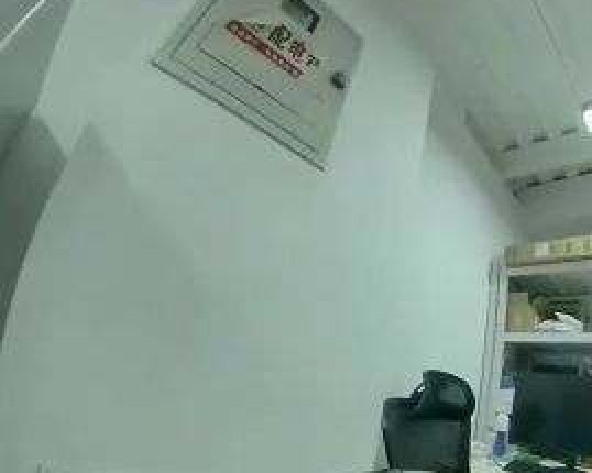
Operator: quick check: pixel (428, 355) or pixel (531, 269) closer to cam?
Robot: pixel (428, 355)
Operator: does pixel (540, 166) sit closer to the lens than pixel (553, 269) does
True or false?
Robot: false
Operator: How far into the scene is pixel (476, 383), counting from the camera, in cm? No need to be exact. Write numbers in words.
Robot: one hundred fifty-four centimetres
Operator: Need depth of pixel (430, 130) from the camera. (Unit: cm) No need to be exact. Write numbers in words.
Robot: one hundred sixty-six centimetres
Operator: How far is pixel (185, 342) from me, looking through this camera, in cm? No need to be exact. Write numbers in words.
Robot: sixty-two centimetres
